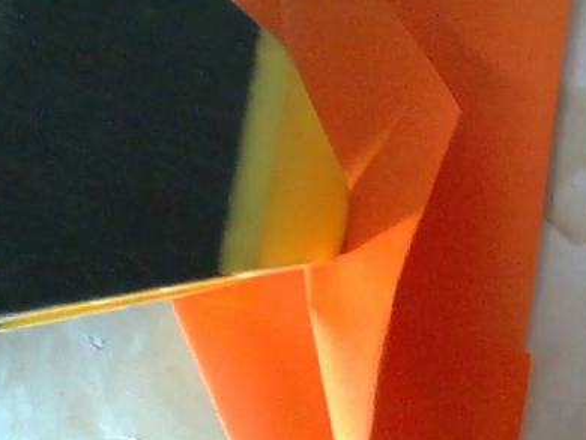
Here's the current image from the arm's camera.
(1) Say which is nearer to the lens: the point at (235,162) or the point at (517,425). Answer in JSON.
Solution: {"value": "point at (235,162)"}
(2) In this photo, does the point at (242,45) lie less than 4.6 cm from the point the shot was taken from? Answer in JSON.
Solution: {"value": false}
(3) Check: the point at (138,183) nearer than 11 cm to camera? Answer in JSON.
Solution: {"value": true}
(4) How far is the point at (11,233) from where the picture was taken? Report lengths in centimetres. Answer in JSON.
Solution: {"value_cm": 6.7}
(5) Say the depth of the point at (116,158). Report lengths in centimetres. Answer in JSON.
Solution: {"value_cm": 7.3}
